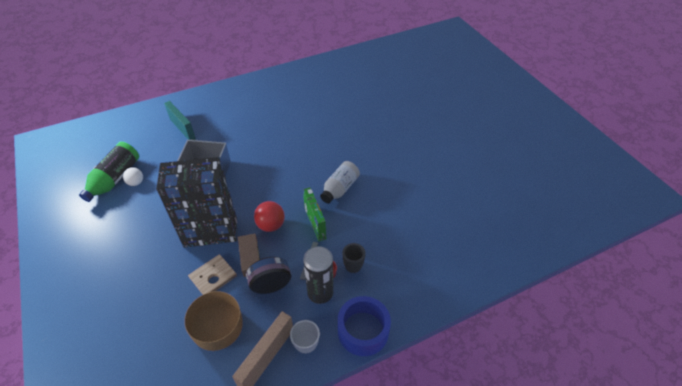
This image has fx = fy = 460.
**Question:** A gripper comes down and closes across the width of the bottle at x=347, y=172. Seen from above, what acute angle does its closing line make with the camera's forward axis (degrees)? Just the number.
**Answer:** 57

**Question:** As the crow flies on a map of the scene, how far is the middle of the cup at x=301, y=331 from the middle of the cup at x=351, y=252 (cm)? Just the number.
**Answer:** 19

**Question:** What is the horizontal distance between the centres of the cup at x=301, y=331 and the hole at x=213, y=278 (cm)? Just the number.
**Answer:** 23

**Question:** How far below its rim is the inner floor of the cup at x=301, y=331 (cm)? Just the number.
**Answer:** 3

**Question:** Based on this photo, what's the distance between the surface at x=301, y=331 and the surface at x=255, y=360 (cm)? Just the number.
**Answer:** 12

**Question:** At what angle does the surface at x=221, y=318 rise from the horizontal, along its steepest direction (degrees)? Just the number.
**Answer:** 0

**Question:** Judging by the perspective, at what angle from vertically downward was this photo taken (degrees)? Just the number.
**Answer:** 40

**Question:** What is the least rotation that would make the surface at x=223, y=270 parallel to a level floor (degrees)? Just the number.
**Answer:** 0

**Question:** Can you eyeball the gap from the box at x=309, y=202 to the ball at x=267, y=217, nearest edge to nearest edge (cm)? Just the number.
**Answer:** 5

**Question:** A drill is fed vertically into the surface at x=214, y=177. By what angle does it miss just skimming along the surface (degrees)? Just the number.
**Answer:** 88

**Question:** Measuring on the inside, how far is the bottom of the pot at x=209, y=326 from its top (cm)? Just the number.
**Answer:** 4

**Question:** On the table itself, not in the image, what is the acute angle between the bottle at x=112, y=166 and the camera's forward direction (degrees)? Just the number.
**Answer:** 20

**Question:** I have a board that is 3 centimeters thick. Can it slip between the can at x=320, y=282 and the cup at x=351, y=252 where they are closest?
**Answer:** Yes.

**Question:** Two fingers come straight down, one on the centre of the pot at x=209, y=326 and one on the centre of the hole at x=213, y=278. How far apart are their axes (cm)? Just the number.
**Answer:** 10

